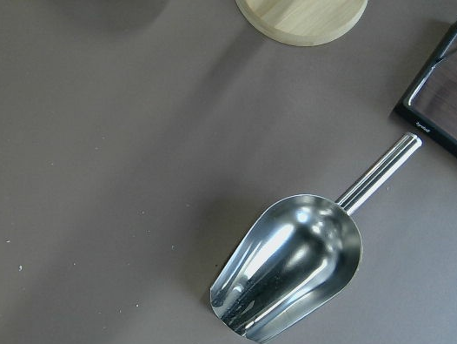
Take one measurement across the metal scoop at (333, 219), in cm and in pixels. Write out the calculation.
Real size ≈ 23.7 cm
Edge pixels: (228, 325), (416, 136)
Size in pixels = √((416 - 228)² + (325 - 136)²) = 267 px
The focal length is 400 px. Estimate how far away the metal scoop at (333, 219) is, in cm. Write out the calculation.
Distance from the camera = focal length × real size / size in pixels = 400 × 23.7 / 267 = 35.5 cm
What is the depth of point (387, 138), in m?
0.41
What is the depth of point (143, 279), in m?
0.38
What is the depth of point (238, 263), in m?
0.37
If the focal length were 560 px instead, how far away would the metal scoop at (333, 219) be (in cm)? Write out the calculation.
Distance from the camera = focal length × real size / size in pixels = 560 × 23.7 / 267 = 49.7 cm
